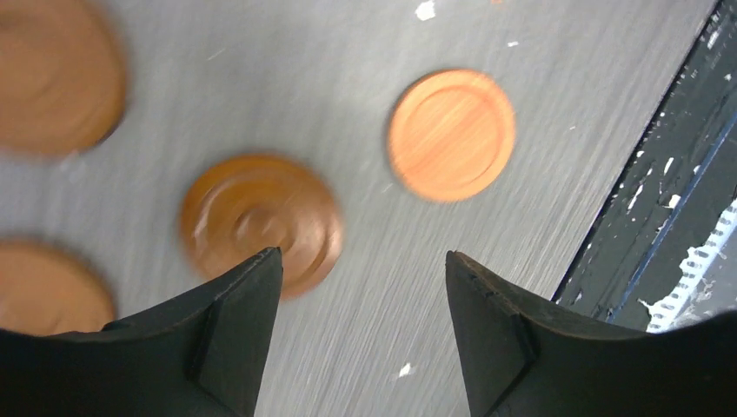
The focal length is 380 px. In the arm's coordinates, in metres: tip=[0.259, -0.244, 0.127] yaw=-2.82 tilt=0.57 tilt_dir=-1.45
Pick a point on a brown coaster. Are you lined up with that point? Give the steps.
Brown coaster: at (259, 203)
Going straight down, the gripper lands at: (342, 183)
Offset right in the picture: about -0.056 m
Offset up in the picture: about -0.010 m
Picture right, in the arm's axes = (cos(yaw), sin(yaw)) = (cos(-2.82), sin(-2.82)) = (-0.949, -0.316)
Picture up, in the arm's axes = (-sin(yaw), cos(yaw)) = (0.316, -0.949)
Move = offset right * picture right + offset up * picture up = -0.056 * (-0.949, -0.316) + (-0.010) * (0.316, -0.949) = (0.050, 0.027) m
New position = tip + move = (0.259, -0.244) + (0.050, 0.027) = (0.309, -0.217) m
Length of the move = sqrt(0.050^2 + 0.027^2) = 0.057 m
Lined up (within 0.02 m)? 0.057 >= 0.02, so no
